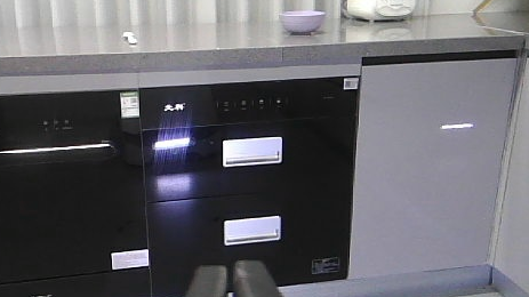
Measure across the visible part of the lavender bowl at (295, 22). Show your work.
Physical size ≈ 11.5 cm
Edge pixels: (281, 22), (322, 22)
Apparent size = 322 - 281 = 41 px
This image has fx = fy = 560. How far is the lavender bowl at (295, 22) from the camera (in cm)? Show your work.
Depth = focal length · physical size / apparent size = 560 · 11.5 / 41 = 157.1 cm
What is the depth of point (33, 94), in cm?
134.0
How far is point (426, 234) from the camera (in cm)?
170.0
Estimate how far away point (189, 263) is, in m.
1.577
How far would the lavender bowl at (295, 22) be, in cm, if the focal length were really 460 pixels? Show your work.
Depth = focal length · physical size / apparent size = 460 · 11.5 / 41 = 129.0 cm
